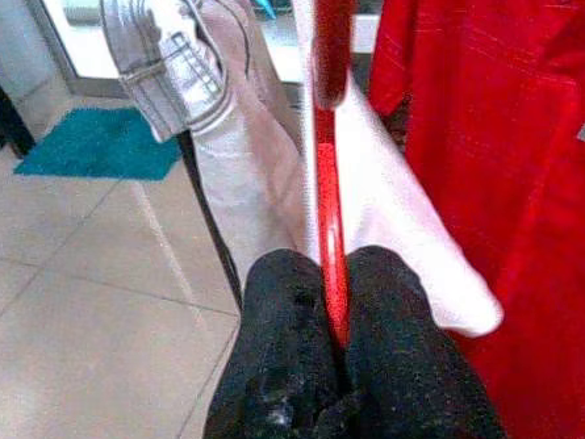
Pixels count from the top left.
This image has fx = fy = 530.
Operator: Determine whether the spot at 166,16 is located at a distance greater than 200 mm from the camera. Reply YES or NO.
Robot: YES
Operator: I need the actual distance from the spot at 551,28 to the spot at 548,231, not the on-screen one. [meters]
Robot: Somewhere around 0.156 m.
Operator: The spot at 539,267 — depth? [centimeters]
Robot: Looks like 44.4 cm.
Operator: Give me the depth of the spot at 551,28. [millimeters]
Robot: 349 mm or so.
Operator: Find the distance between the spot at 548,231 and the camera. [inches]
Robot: Close to 16.5 in.
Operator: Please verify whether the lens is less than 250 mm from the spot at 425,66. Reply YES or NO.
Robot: NO
